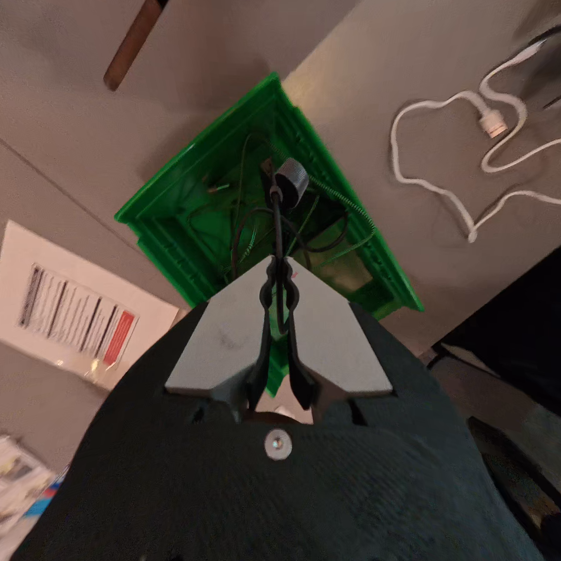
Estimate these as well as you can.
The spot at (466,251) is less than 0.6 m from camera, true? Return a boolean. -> true
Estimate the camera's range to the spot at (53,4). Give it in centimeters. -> 27.9 cm
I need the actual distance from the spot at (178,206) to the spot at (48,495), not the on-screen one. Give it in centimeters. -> 37.8 cm
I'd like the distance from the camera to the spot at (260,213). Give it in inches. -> 13.0 in
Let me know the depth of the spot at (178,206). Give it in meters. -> 0.314 m
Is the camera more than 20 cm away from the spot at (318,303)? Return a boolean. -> false
